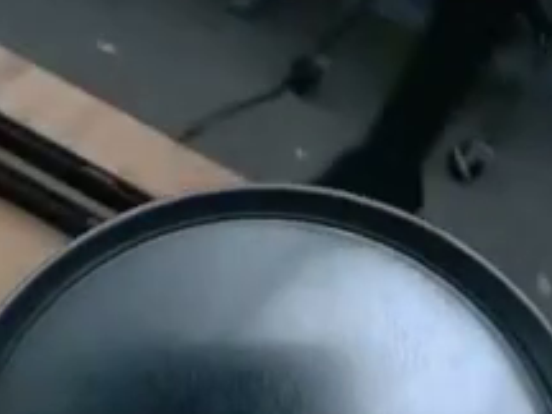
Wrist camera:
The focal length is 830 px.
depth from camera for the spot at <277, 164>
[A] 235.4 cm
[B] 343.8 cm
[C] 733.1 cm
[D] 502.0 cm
[A]
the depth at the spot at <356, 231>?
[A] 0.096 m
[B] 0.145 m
[A]
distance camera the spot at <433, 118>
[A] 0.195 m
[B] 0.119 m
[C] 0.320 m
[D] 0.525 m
[D]
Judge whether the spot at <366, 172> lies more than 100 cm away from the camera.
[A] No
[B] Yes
[A]
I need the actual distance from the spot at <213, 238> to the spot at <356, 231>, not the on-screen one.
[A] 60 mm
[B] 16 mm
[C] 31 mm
[B]
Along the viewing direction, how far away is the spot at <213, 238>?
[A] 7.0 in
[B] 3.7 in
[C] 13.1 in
[B]
